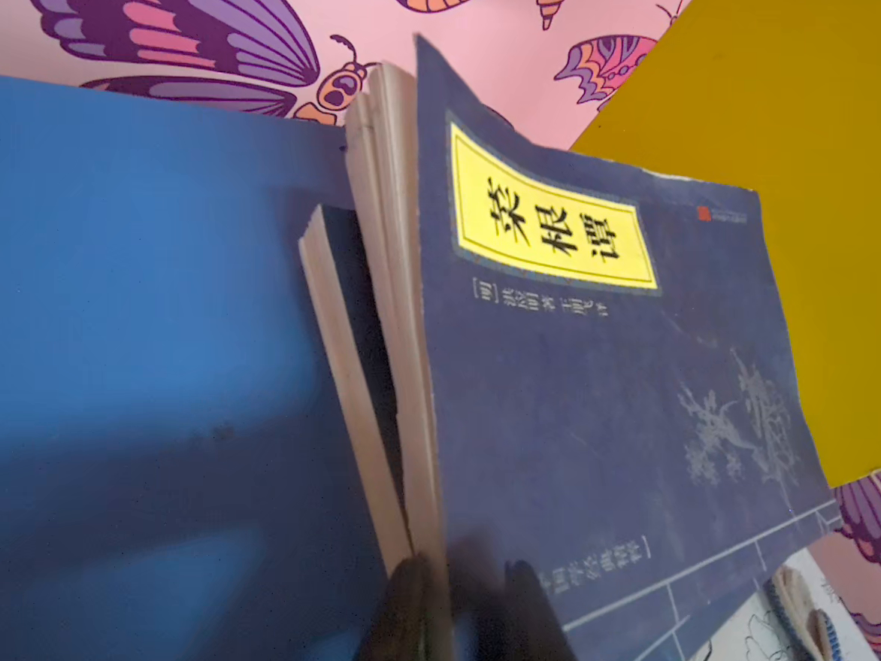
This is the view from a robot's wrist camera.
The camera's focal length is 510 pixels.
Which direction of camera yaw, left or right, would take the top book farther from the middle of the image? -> Left.
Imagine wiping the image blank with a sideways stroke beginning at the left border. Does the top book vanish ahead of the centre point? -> No.
